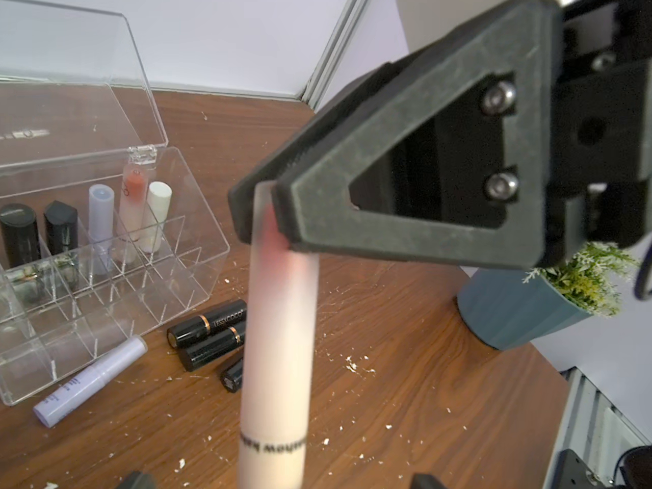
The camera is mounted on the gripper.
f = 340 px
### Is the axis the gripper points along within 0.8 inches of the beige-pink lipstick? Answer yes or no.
No

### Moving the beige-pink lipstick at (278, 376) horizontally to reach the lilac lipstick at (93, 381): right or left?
left

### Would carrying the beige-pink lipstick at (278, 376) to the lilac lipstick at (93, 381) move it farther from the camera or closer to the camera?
farther

